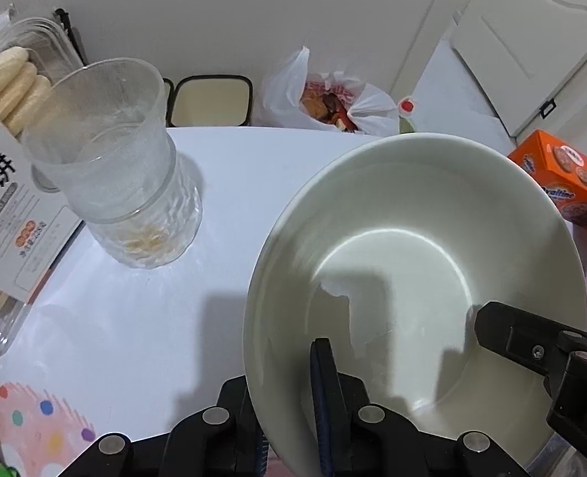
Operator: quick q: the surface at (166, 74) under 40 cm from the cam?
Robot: No.
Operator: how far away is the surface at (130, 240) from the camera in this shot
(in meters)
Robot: 0.185 m.
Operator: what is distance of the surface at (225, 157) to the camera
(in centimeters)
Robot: 25.7 cm.
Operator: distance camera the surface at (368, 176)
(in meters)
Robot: 0.103 m.
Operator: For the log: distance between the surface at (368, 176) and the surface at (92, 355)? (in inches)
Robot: 8.1 in.
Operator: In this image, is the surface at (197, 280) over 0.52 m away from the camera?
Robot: No.
